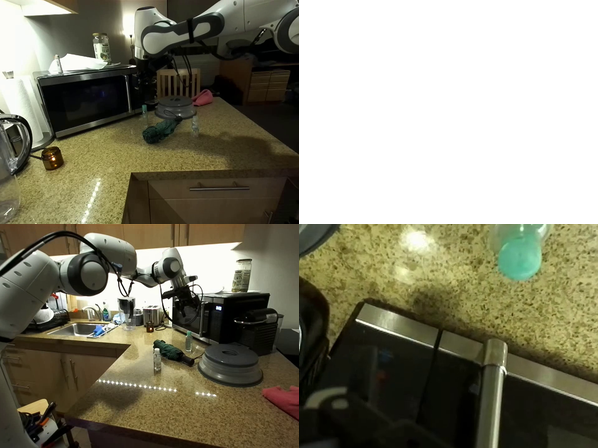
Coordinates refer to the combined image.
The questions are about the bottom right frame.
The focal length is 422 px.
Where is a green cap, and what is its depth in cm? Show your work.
Pixel: (519, 259)
Edges: (519, 234), (519, 280)
Span in the image = 280 - 234 = 46 px
Physical span ≈ 2.5 cm
Distance from the camera = focal length × physical span / span in the image = 422 × 2.5 / 46 = 22.9 cm
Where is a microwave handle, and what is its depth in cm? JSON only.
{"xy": [491, 398], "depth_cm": 28.9}
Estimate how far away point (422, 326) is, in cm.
37.3
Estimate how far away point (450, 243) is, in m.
0.352
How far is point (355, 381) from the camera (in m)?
0.131
